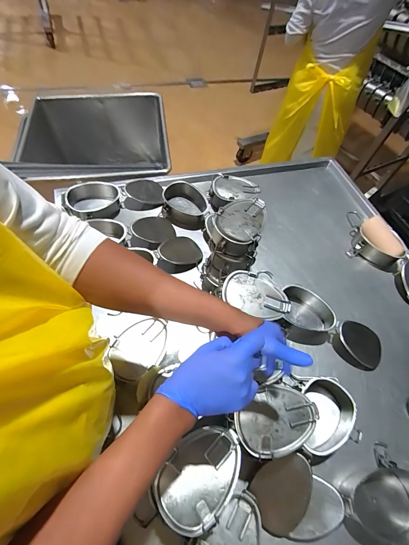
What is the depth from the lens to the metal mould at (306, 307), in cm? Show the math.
Edges: (283, 292), (334, 313)
True size across the view: about 15.9 cm
Size in pixels = sqrt((334 - 283)^2 + (313 - 292)^2) = 55 px
Focal length: about 270 px
Distance from the camera = focal length * true size / size in pixels = 270 * 15.9 / 55 = 78.1 cm
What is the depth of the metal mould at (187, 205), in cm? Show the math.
Edges: (184, 181), (184, 229)
True size across the view: about 16.3 cm
Size in pixels = 229 - 181 = 48 px
Distance from the camera = focal length * true size / size in pixels = 270 * 16.3 / 48 = 91.7 cm
